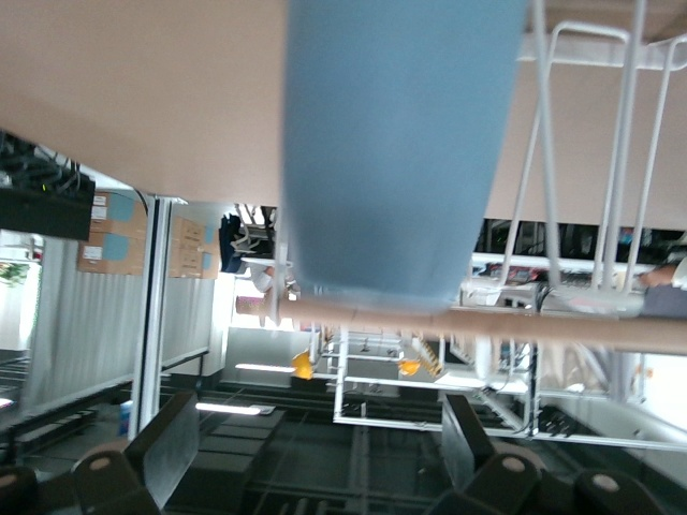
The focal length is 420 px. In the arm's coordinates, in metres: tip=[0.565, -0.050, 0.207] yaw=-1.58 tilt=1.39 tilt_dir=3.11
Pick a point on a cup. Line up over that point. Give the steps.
Cup: at (396, 149)
Going straight down, the gripper lands at: (338, 210)
Gap right in the picture: about 0.022 m
Gap up in the picture: about -0.004 m
Picture right, in the arm's axes = (cos(yaw), sin(yaw)) = (cos(-1.58), sin(-1.58)) = (-0.009, -1.000)
Picture up, in the arm's axes = (-sin(yaw), cos(yaw)) = (1.000, -0.009)
Move = gap right * picture right + gap up * picture up = 0.022 * (-0.009, -1.000) + (-0.004) * (1.000, -0.009) = (-0.004, -0.022) m
Goal = tip + move = (0.565, -0.050) + (-0.004, -0.022) = (0.561, -0.072) m
Length of the move = sqrt((-0.004)^2 + (-0.022)^2) = 0.022 m
Lined up before moving (within 0.02 m)? 0.022 >= 0.02, so no
